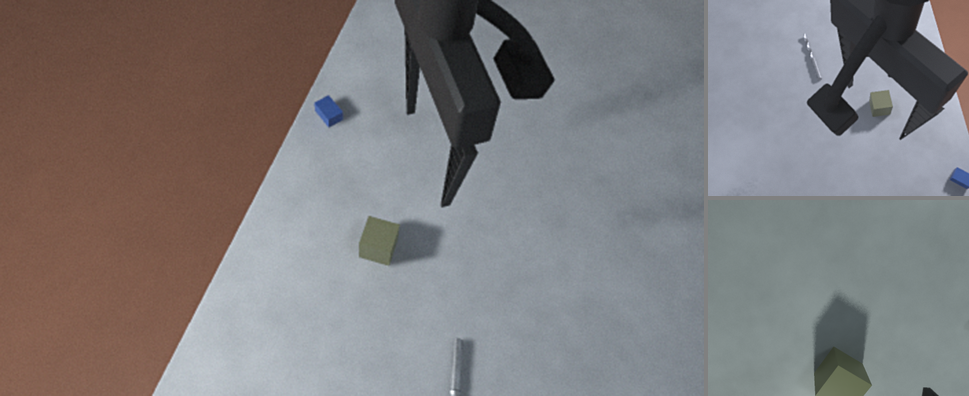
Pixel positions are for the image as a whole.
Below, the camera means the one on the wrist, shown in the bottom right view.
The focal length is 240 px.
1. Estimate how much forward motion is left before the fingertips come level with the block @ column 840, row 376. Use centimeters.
Close to 7.7 centimeters.
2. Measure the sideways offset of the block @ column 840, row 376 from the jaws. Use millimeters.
For the block @ column 840, row 376: 28 millimeters to the right.
